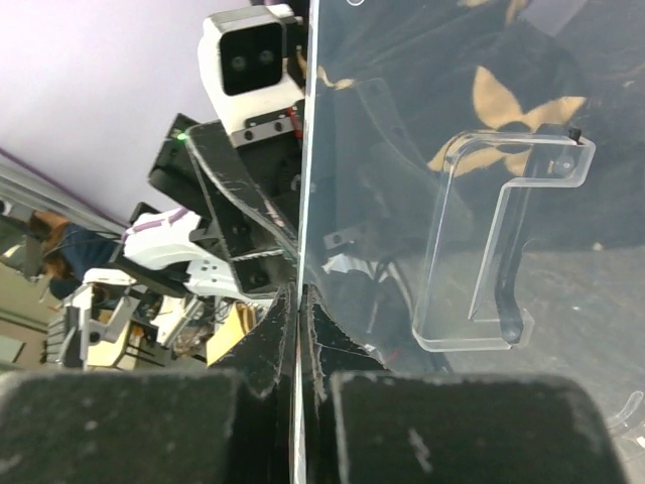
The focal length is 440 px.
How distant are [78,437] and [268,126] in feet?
0.913

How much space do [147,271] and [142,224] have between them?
69 mm

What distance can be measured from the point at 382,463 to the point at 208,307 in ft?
4.566

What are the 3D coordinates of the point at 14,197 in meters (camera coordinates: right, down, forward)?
(-0.502, -0.073, 0.685)

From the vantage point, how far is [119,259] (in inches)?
21.22

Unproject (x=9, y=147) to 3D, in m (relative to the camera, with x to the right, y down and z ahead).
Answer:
(-0.502, -0.151, 0.673)

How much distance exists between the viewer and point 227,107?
0.286 metres

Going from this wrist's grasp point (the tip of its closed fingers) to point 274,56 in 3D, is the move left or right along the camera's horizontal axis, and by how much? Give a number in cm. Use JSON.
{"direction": "left", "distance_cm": 2.3}

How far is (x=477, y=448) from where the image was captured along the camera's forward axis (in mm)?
31

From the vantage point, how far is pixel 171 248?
508mm

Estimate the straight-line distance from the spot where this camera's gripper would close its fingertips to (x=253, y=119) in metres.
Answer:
0.178

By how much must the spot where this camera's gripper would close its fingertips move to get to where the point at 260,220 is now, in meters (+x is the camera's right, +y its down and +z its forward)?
(-0.027, -0.029, 0.093)

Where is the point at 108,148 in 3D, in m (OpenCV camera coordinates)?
(-0.356, -0.155, 0.707)

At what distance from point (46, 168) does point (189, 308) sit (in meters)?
0.730

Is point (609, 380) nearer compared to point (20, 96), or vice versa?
point (609, 380)

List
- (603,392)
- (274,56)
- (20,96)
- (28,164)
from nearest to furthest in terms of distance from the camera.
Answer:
(274,56) < (603,392) < (20,96) < (28,164)

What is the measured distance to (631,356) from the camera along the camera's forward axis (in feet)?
1.344

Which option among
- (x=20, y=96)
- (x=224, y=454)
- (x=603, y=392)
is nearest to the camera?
(x=224, y=454)

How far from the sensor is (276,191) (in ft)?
0.992

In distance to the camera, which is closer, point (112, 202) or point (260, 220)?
point (260, 220)

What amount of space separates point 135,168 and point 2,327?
4.461 m

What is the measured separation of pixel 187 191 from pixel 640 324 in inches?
16.80

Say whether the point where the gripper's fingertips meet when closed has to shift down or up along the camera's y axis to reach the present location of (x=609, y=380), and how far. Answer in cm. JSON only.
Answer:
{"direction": "down", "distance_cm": 11.2}

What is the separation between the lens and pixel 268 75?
28.6 cm

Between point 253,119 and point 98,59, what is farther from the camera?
point 98,59

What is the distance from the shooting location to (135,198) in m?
0.755

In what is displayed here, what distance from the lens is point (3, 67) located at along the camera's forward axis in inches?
24.51
